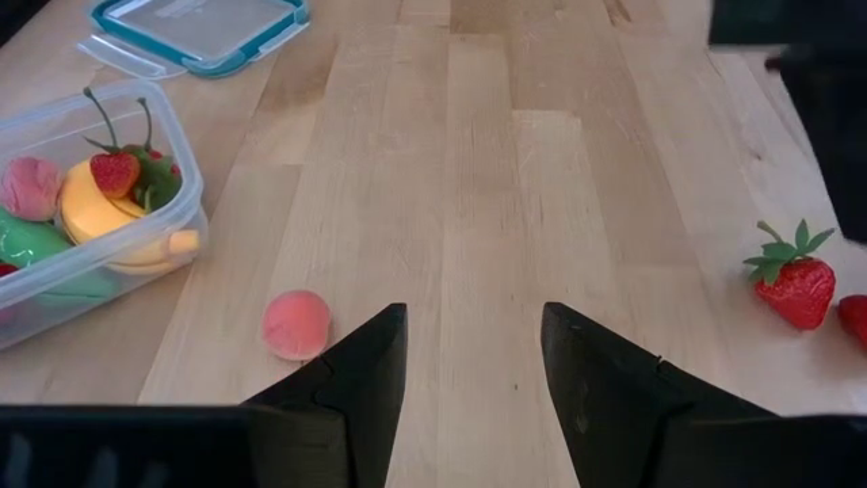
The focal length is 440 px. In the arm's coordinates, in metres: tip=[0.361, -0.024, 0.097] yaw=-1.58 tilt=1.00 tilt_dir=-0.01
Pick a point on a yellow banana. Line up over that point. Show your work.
Yellow banana: pixel (95, 214)
Going straight down, the gripper lands at: (464, 436)
Error right in the image: about -0.188 m
Error up in the image: about 0.098 m
Image right, in the arm's axes = (cos(yaw), sin(yaw)) = (cos(-1.58), sin(-1.58)) = (-0.009, -1.000)
Image up, in the arm's axes = (-sin(yaw), cos(yaw)) = (1.000, -0.009)
Move = error right * image right + error up * image up = -0.188 * (-0.009, -1.000) + 0.098 * (1.000, -0.009) = (0.100, 0.187) m
New position = tip + move = (0.361, -0.024) + (0.100, 0.187) = (0.461, 0.163) m
Distance to move = sqrt(0.100^2 + 0.187^2) = 0.212 m
Lined up to begin with (within 0.02 m)? 0.212 >= 0.02, so no
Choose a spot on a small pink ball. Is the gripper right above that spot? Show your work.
Small pink ball: pixel (295, 320)
Going straight down, the gripper lands at: (464, 436)
Error right in the image: about -0.076 m
Error up in the image: about 0.044 m
Image right, in the arm's axes = (cos(yaw), sin(yaw)) = (cos(-1.58), sin(-1.58)) = (-0.009, -1.000)
Image up, in the arm's axes = (-sin(yaw), cos(yaw)) = (1.000, -0.009)
Move = error right * image right + error up * image up = -0.076 * (-0.009, -1.000) + 0.044 * (1.000, -0.009) = (0.045, 0.076) m
New position = tip + move = (0.361, -0.024) + (0.045, 0.076) = (0.406, 0.052) m
Distance to move = sqrt(0.045^2 + 0.076^2) = 0.088 m
Lined up (within 0.02 m)? 0.088 >= 0.02, so no
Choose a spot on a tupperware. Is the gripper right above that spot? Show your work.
Tupperware: pixel (52, 290)
Going straight down, the gripper lands at: (464, 436)
Error right in the image: about -0.191 m
Error up in the image: about 0.055 m
Image right, in the arm's axes = (cos(yaw), sin(yaw)) = (cos(-1.58), sin(-1.58)) = (-0.009, -1.000)
Image up, in the arm's axes = (-sin(yaw), cos(yaw)) = (1.000, -0.009)
Move = error right * image right + error up * image up = -0.191 * (-0.009, -1.000) + 0.055 * (1.000, -0.009) = (0.057, 0.191) m
New position = tip + move = (0.361, -0.024) + (0.057, 0.191) = (0.418, 0.167) m
Distance to move = sqrt(0.057^2 + 0.191^2) = 0.199 m
Lined up (within 0.02 m)? 0.199 >= 0.02, so no
